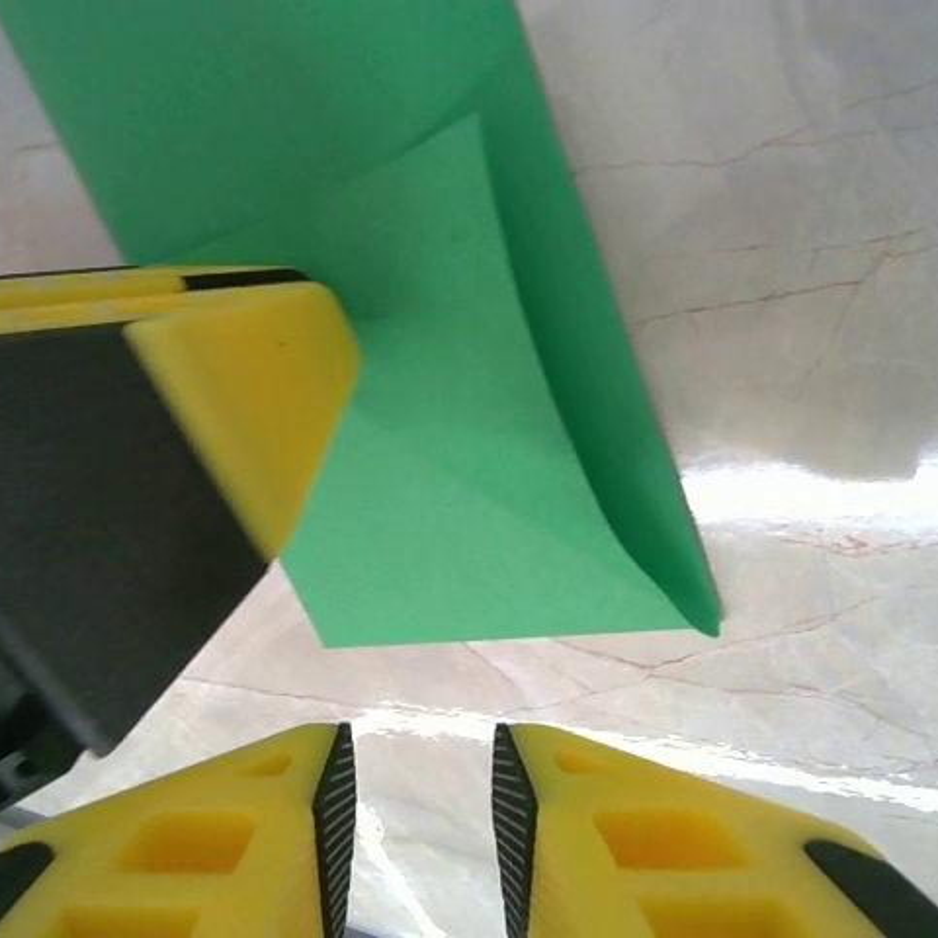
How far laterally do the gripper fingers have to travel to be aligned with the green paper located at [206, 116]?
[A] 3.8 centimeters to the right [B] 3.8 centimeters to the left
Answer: B
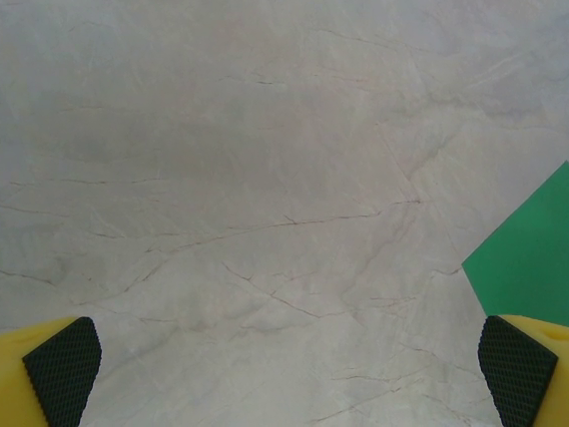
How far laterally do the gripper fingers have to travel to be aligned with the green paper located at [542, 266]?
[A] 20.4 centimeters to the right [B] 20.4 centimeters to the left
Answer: A
